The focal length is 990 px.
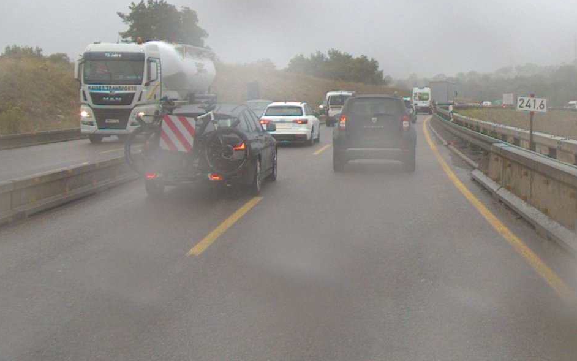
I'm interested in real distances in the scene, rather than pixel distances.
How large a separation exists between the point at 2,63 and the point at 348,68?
151ft

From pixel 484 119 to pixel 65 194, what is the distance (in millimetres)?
6967

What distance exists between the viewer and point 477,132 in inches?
656

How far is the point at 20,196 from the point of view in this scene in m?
13.4

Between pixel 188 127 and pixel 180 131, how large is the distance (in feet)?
0.41

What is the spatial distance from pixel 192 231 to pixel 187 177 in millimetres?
2486

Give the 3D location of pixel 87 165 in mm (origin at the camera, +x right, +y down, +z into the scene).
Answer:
(-2796, -210, 14241)

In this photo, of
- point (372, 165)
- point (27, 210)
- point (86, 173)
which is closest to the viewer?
point (27, 210)

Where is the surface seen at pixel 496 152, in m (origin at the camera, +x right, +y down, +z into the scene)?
(3.54, -0.44, 16.61)

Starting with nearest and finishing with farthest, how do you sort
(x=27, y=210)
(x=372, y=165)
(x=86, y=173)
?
1. (x=27, y=210)
2. (x=86, y=173)
3. (x=372, y=165)

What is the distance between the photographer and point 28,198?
45.6ft

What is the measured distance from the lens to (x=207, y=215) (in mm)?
14441

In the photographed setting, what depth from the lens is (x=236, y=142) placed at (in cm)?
1467

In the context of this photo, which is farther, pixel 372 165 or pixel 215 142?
pixel 372 165

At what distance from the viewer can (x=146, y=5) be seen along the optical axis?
14.3 m

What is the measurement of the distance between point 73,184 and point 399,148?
8089 millimetres

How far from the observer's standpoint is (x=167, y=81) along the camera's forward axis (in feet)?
126

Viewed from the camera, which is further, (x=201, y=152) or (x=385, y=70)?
(x=385, y=70)

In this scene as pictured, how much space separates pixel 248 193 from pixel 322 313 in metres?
7.24

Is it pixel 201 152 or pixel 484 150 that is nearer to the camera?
pixel 201 152

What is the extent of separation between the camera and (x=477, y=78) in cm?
1663

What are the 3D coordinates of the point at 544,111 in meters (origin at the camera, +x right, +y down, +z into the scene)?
(4.35, -1.10, 16.54)

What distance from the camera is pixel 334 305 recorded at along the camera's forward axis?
7.63 metres
